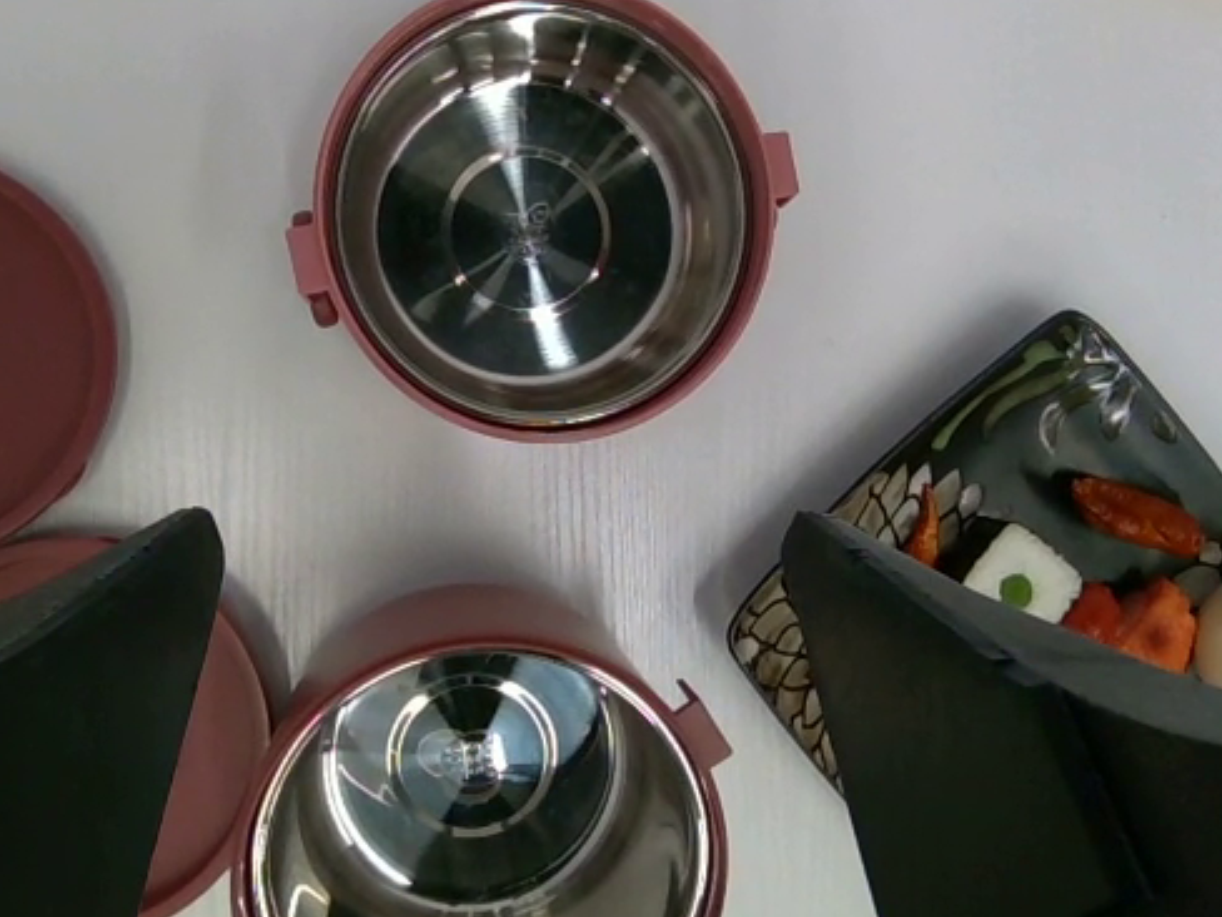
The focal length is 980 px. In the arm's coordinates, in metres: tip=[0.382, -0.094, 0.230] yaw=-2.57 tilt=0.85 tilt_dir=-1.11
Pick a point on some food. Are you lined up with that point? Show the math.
Food: pixel (1115, 509)
Where the gripper would land if lowered straight down: (444, 452)
Error right in the picture ≈ 0.255 m
Error up in the picture ≈ -0.021 m
Picture right, in the arm's axes = (cos(yaw), sin(yaw)) = (cos(-2.57), sin(-2.57)) = (-0.841, -0.541)
Picture up, in the arm's axes = (-sin(yaw), cos(yaw)) = (0.541, -0.841)
Move = error right * picture right + error up * picture up = 0.255 * (-0.841, -0.541) + (-0.021) * (0.541, -0.841) = (-0.226, -0.120) m
New position = tip + move = (0.382, -0.094) + (-0.226, -0.120) = (0.156, -0.214) m
Distance to move = sqrt((-0.226)^2 + (-0.120)^2) = 0.256 m
Lined up (within 0.02 m)? 0.256 >= 0.02, so no
